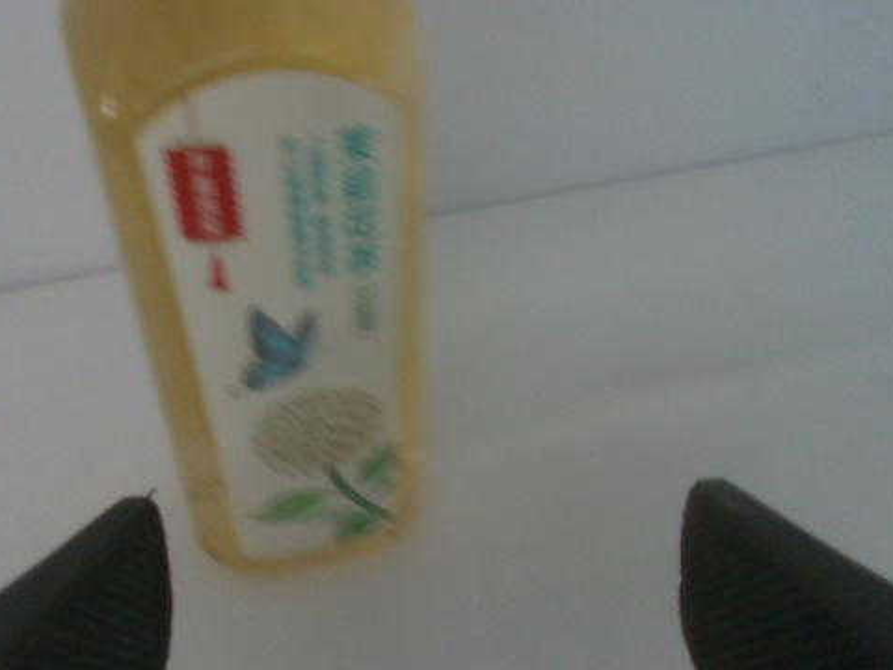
The horizontal offset in the image from the tool tip to the bottle at pixel (250, 95) is 0.027 m left.
The along-axis distance from the fingertips to the bottle at pixel (250, 95) works out to 0.032 m.
